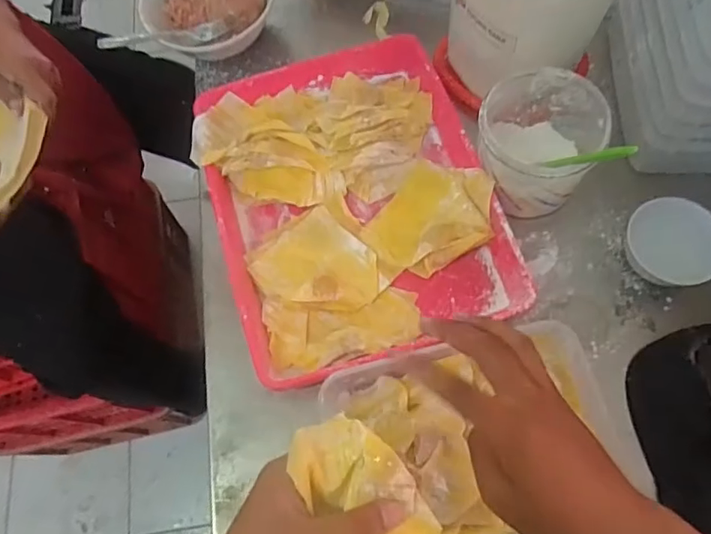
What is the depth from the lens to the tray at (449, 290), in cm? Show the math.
Opposite edges: (287, 65), (384, 356)
Real size across the line of sight ~ 33.5 cm
Size in pixels = sqrt((384 - 287)**2 + (356 - 65)**2) = 307 px
Focal length ~ 530 px
Depth = focal length * real size / size in pixels = 530 * 33.5 / 307 = 57.8 cm
